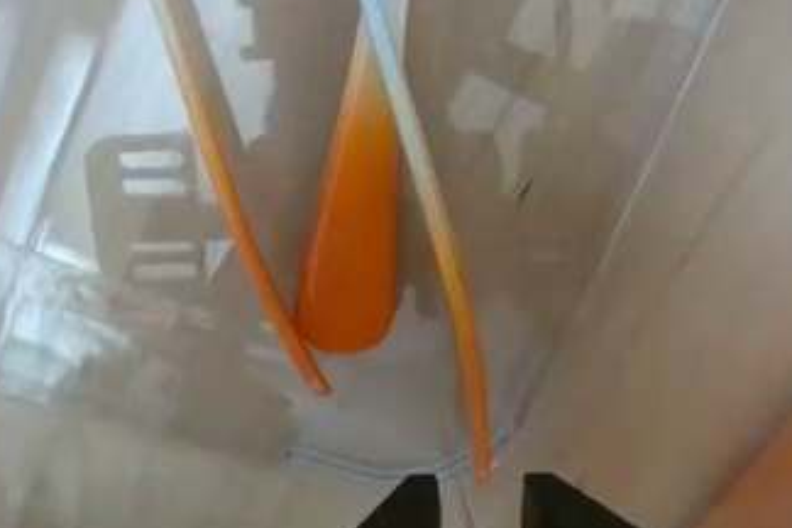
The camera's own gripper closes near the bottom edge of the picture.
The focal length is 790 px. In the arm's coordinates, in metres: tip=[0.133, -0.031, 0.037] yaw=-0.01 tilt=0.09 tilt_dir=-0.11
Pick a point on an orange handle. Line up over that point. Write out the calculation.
Orange handle: pixel (350, 287)
Going straight down, the gripper lands at: (431, 374)
Offset right in the picture ≈ -0.016 m
Offset up in the picture ≈ 0.020 m
Picture right, in the arm's axes = (cos(yaw), sin(yaw)) = (cos(-0.01), sin(-0.01)) = (1.000, -0.010)
Picture up, in the arm's axes = (-sin(yaw), cos(yaw)) = (0.010, 1.000)
Move = offset right * picture right + offset up * picture up = -0.016 * (1.000, -0.010) + 0.020 * (0.010, 1.000) = (-0.016, 0.020) m
Target = tip + move = (0.133, -0.031) + (-0.016, 0.020) = (0.117, -0.011) m
Length of the move = sqrt((-0.016)^2 + 0.020^2) = 0.026 m
Lined up already (within 0.02 m)? 0.026 >= 0.02, so no
